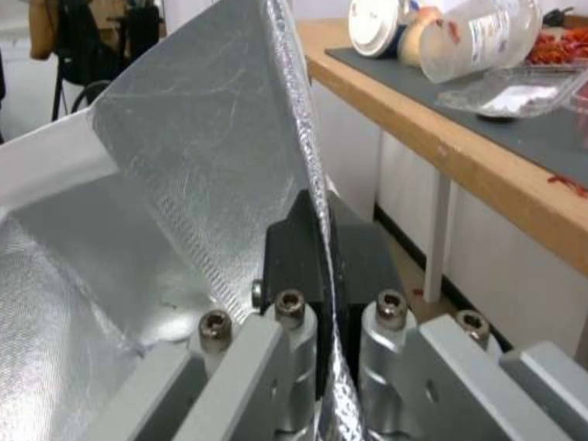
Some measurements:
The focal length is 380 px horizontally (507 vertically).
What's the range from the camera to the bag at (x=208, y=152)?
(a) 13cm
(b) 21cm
(b)
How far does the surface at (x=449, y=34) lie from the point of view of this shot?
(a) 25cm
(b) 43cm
(b)
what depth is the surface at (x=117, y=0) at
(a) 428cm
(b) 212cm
(b)
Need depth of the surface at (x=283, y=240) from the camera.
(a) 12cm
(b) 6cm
(a)
